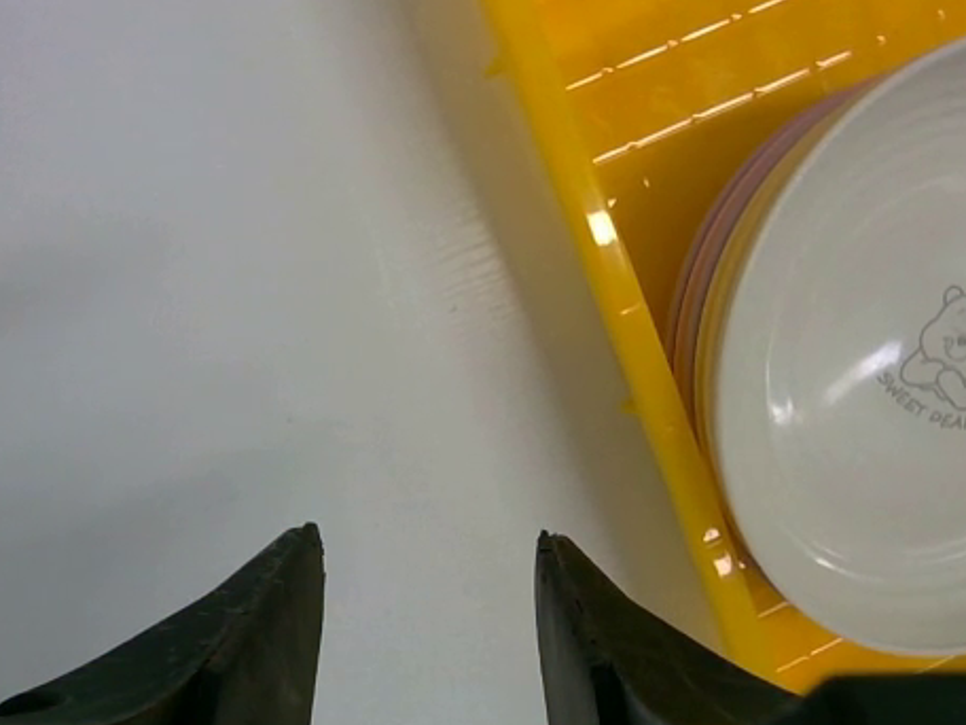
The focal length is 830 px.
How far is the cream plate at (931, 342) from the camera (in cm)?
25.8
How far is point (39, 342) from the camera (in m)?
0.280
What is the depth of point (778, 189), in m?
0.232
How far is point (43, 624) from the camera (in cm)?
29.9
